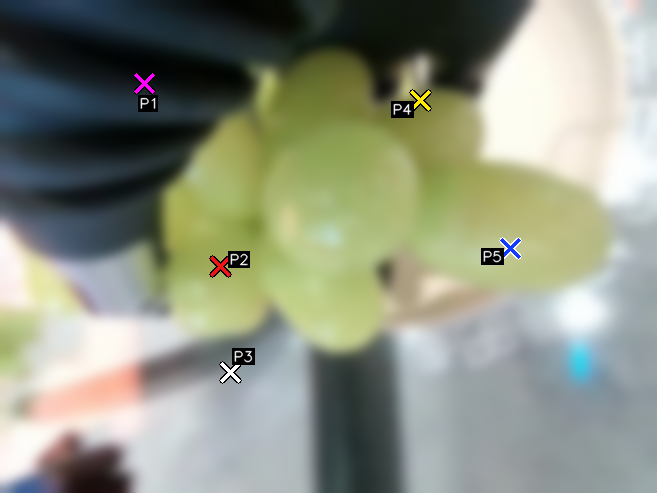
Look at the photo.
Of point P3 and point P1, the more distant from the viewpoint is point P3.
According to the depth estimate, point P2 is 10 cm from the camera.
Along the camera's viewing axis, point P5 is 8 cm out.
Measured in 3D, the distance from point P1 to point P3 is 31 cm.
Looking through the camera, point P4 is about 11 cm away.
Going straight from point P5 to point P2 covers 7 cm.
